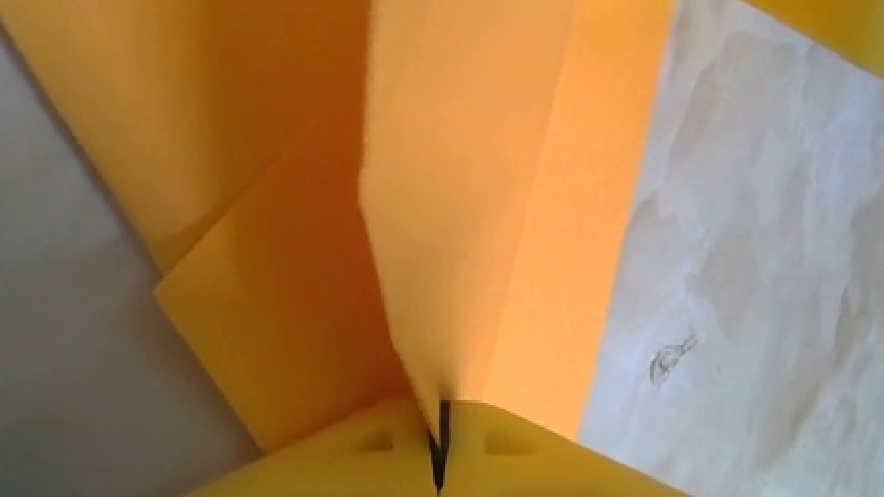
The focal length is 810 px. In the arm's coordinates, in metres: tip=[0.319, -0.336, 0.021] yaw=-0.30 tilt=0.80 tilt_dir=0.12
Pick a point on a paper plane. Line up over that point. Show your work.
Paper plane: pixel (468, 21)
Going straight down, the gripper lands at: (410, 429)
Gap right in the picture ~ 0.007 m
Gap up in the picture ~ 0.048 m
Picture right, in the arm's axes = (cos(yaw), sin(yaw)) = (cos(-0.30), sin(-0.30)) = (0.955, -0.296)
Picture up, in the arm's axes = (-sin(yaw), cos(yaw)) = (0.296, 0.955)
Move = gap right * picture right + gap up * picture up = 0.007 * (0.955, -0.296) + 0.048 * (0.296, 0.955) = (0.021, 0.044) m
Target = tip + move = (0.319, -0.336) + (0.021, 0.044) = (0.340, -0.292) m
Length of the move = sqrt(0.021**2 + 0.044**2) = 0.049 m
Lined up before moving (within 0.02 m)? 0.049 >= 0.02, so no
